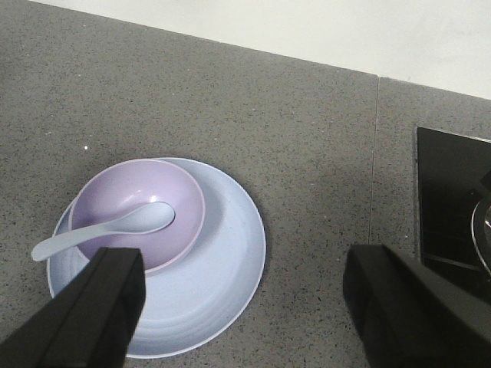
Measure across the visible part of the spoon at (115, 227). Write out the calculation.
True span ≈ 14.6 cm
Edge pixels: (32, 251), (173, 211)
Span in pixels = √((173 − 32)² + (251 − 211)²) = 147 px
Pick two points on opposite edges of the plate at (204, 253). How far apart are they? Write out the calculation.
True span ≈ 19.7 cm
Edge pixels: (188, 350), (219, 170)
Span in pixels = √((219 − 188)² + (350 − 170)²) = 183 px
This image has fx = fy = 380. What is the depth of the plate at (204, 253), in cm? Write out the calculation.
Distance = focal length × true span / span in pixels = 380 × 19.7 / 183 = 40.9 cm
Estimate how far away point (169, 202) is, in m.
0.439
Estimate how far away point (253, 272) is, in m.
0.392
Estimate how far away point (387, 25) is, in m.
0.558
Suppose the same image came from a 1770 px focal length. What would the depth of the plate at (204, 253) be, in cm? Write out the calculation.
Distance = focal length × true span / span in pixels = 1770 × 19.7 / 183 = 190.5 cm
